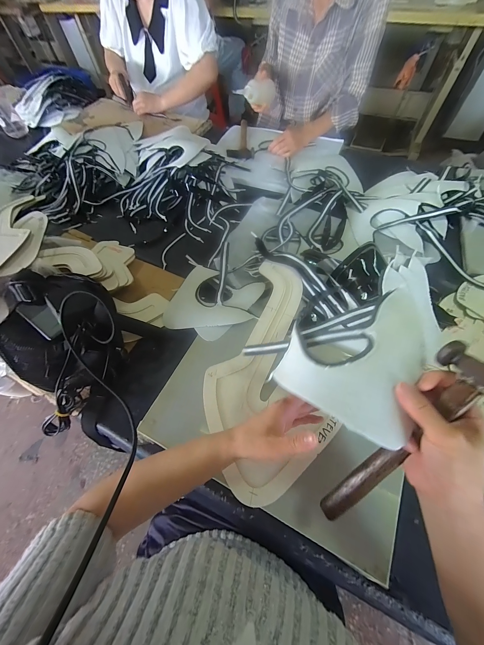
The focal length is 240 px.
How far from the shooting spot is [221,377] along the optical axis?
1.436ft

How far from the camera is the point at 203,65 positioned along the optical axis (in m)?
0.900

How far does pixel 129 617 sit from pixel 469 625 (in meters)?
0.289

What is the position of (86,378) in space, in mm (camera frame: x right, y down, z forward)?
(-284, 102, 434)

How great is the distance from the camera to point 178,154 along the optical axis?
74.3cm

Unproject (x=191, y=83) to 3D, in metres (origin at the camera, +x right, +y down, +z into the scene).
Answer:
(-0.194, -0.921, 0.919)

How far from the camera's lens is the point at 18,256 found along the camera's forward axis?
20.36 inches

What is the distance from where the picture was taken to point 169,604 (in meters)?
0.181

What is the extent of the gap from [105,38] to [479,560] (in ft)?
5.751

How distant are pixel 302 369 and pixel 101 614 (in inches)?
10.41

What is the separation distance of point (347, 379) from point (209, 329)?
294mm

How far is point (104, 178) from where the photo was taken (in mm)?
776

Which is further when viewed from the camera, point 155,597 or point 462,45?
point 462,45

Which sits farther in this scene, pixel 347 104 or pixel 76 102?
pixel 76 102

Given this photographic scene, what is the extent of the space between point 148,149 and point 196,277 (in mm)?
576

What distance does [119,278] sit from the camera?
53.6 cm

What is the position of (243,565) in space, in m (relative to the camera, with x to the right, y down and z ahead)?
(0.001, 0.234, 0.229)

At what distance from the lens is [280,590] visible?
220mm

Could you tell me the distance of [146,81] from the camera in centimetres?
101.4

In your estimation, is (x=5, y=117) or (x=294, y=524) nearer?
(x=294, y=524)

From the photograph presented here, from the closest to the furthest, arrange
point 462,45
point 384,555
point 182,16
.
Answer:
point 384,555 → point 182,16 → point 462,45

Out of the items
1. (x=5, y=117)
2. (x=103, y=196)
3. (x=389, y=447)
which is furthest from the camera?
(x=5, y=117)

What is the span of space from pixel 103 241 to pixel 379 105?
2.547 meters
